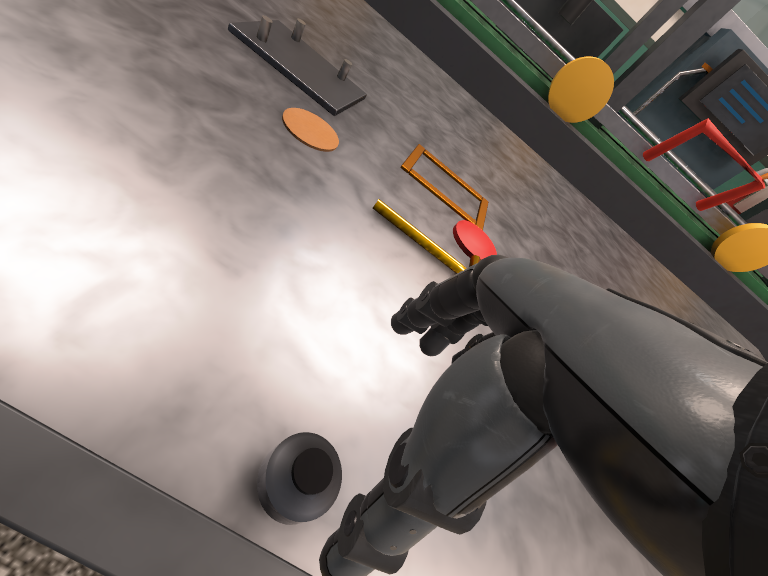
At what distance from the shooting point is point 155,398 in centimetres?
22.1

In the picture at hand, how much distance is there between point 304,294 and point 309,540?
0.19 metres

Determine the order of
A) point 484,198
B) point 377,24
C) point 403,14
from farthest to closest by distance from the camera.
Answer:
1. point 403,14
2. point 377,24
3. point 484,198

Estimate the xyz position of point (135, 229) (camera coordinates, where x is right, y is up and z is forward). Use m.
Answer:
(-0.197, 0.046, 0.275)

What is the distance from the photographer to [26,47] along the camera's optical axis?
31.5 centimetres

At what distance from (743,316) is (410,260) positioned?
243.2 centimetres

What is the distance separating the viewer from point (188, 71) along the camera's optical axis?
1.381 ft

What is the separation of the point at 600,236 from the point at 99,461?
118.8cm

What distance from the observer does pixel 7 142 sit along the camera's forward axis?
0.851ft

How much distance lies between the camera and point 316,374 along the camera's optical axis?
290 millimetres

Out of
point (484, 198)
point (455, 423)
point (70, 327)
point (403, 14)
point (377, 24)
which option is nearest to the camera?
point (455, 423)

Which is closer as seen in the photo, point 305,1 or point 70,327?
point 70,327

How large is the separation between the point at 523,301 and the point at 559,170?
6.406ft

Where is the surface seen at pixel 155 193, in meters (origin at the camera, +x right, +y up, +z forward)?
(-0.200, 0.083, 0.303)

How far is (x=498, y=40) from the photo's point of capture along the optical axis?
1615mm

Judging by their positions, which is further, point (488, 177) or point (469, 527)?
point (488, 177)

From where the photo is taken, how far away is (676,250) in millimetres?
1806

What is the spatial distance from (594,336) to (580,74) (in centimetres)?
193.9

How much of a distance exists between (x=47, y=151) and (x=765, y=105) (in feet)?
9.51

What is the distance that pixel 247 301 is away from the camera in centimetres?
29.3

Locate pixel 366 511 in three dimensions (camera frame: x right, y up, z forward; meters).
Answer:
(-0.006, -0.071, 0.110)

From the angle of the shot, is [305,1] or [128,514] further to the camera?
[305,1]

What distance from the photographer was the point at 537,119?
5.397 ft
